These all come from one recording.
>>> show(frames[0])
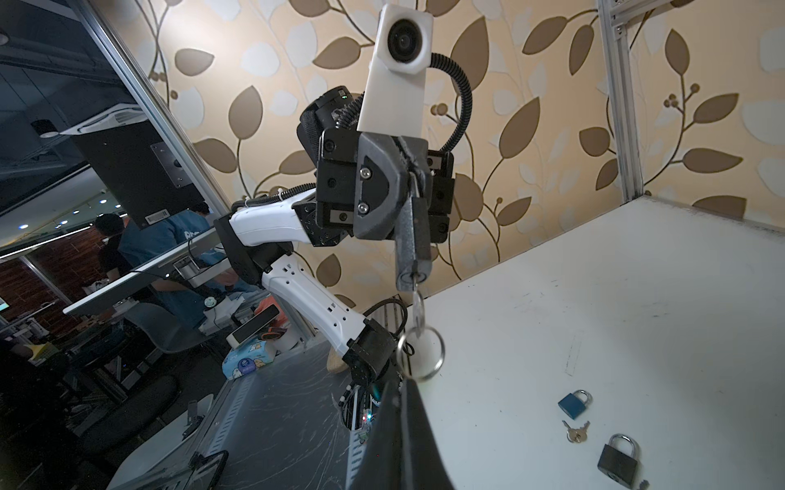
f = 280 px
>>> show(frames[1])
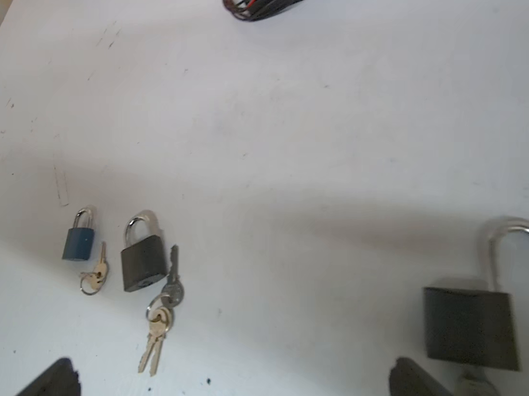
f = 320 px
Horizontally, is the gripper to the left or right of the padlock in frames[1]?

right

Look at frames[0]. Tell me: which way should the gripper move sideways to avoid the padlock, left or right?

left

